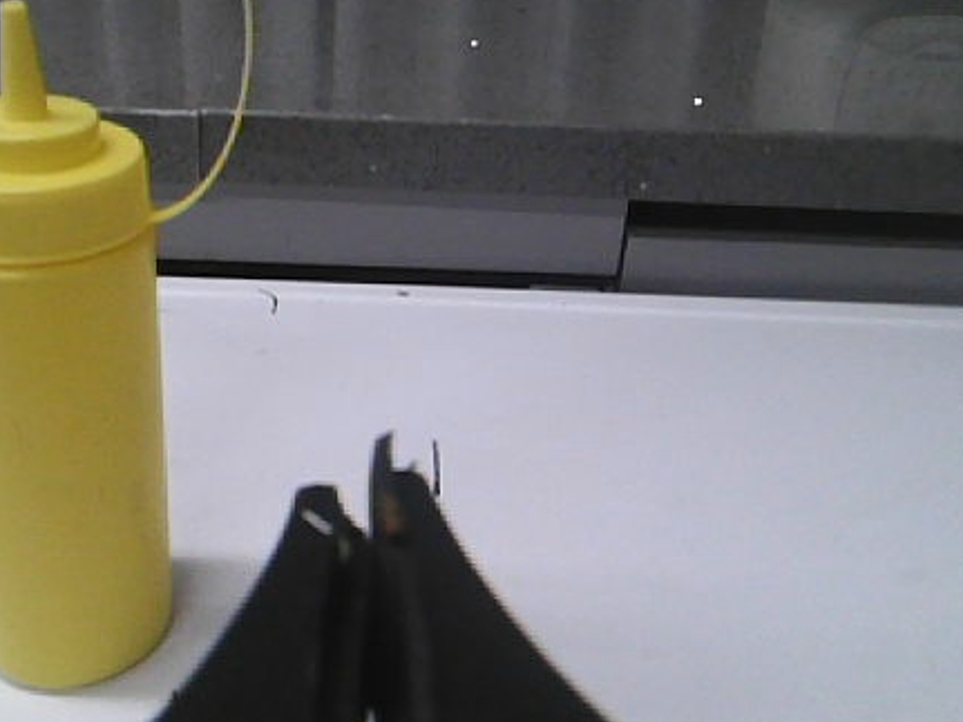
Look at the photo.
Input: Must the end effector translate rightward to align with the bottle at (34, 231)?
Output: no
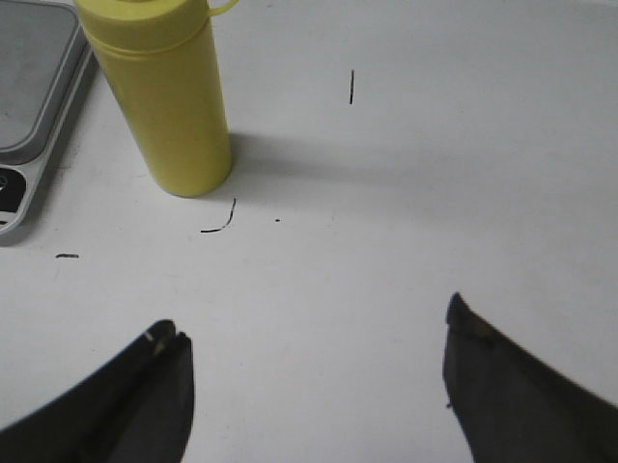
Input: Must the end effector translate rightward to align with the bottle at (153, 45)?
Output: no
